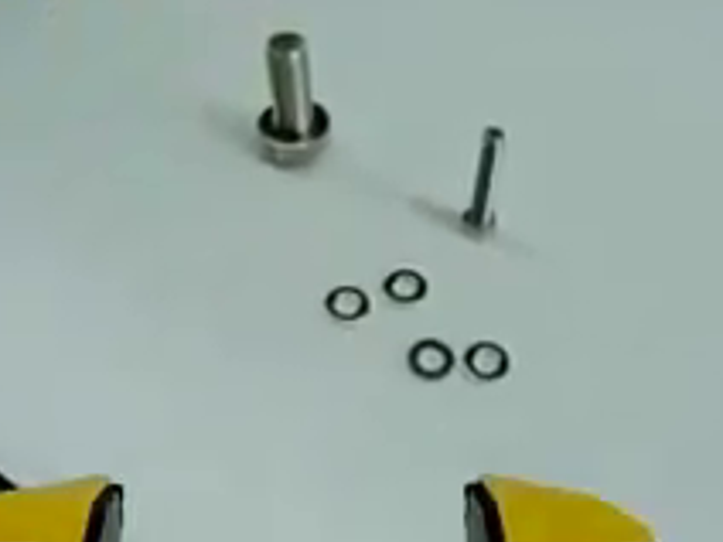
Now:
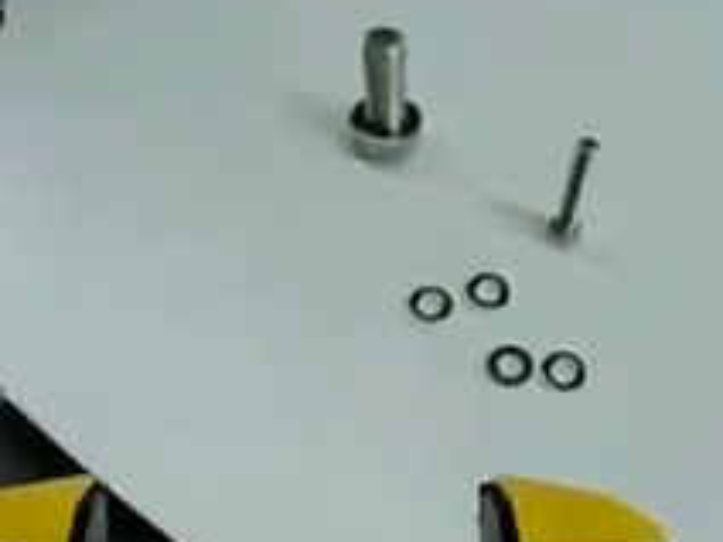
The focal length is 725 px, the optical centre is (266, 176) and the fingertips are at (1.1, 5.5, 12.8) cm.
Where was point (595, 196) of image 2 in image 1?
[505, 185]
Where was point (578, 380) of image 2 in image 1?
[502, 369]
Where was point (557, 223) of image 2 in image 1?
[470, 215]
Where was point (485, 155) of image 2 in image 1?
[395, 152]
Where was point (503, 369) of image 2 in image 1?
[423, 363]
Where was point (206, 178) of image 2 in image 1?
[120, 194]
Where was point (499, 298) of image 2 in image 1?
[416, 292]
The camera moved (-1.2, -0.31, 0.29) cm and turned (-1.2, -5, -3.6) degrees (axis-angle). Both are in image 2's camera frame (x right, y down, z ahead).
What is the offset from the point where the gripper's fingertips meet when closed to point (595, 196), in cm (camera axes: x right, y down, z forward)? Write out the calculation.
In image 1: (505, 185)
Lens distortion: too large to triangulate
Depth by eye ≈ 33.2 cm
Right of the camera ≈ 16.2 cm
Down from the camera ≈ 1.0 cm
From the fingertips = (right, down, depth) − fingertips = (16.2, 1.0, 33.2) − (1.1, 5.5, 12.8) = (15.1, -4.5, 20.4) cm
Is that point where the fingertips would close? no
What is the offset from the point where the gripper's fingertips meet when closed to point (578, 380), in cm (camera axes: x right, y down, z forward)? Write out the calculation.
In image 1: (502, 369)
Lens distortion: too large to triangulate
Depth by eye ≈ 26.9 cm
Right of the camera ≈ 12.8 cm
Down from the camera ≈ 8.4 cm
From the fingertips = (right, down, depth) − fingertips = (12.8, 8.4, 26.9) − (1.1, 5.5, 12.8) = (11.7, 2.9, 14.1) cm
Is that point where the fingertips would close? no
